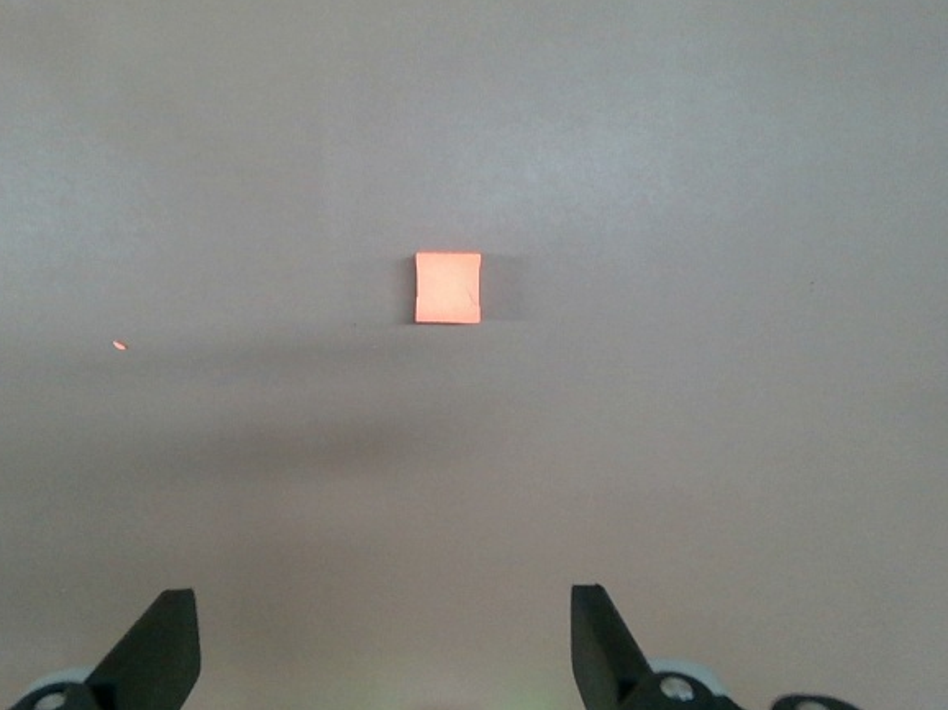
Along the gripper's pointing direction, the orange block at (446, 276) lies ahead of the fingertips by 43.2 cm.
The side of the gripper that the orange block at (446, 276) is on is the right.
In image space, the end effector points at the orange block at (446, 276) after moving up.
